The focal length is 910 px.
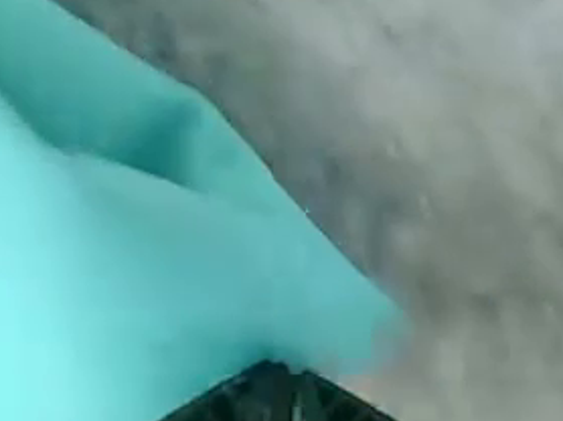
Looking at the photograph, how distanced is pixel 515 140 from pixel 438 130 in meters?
0.012

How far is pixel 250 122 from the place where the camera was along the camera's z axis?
142 millimetres

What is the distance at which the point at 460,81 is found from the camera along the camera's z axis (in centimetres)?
14.0

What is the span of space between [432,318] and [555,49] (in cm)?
4.8

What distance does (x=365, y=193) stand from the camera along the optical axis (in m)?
0.145

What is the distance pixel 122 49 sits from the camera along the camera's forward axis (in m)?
0.136

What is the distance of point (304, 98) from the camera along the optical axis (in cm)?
14.1

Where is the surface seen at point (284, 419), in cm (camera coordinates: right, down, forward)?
(0.0, 2.8, 12.2)

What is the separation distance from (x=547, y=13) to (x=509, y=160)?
2.3cm

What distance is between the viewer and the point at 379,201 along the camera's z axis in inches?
5.74

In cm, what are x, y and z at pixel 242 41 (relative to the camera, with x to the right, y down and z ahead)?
(-0.6, -2.5, 14.0)

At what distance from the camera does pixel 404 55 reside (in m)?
0.139

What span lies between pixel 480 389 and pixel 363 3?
0.223 feet

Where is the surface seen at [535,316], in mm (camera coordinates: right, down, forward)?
(43, 18, 150)

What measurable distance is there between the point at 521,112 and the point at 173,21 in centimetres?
5.5

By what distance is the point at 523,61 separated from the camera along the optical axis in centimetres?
13.9

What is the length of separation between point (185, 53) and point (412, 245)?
0.153 feet

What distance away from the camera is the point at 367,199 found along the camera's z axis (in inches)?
5.74
